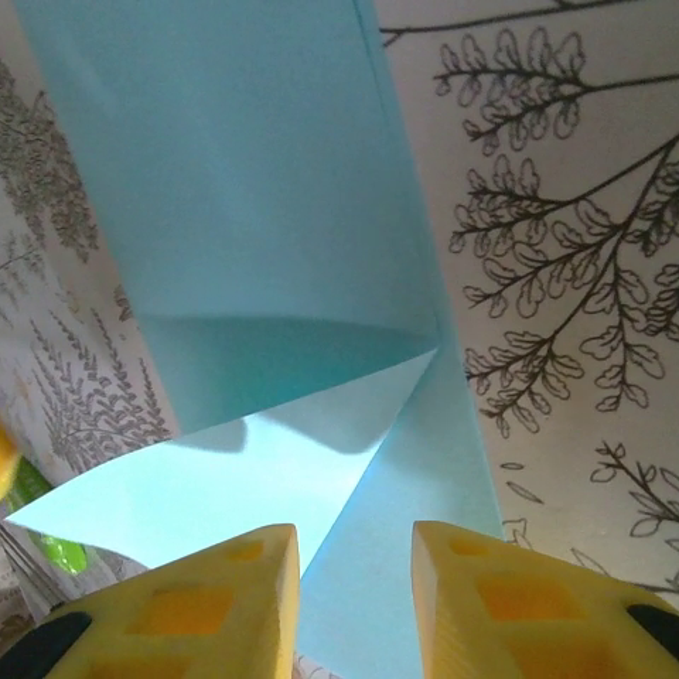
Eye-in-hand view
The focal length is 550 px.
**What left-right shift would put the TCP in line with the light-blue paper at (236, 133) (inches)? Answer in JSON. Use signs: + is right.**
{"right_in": -0.8}

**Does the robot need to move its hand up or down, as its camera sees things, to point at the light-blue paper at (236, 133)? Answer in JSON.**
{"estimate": "up"}

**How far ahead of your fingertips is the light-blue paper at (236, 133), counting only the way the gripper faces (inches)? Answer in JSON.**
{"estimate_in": 1.4}

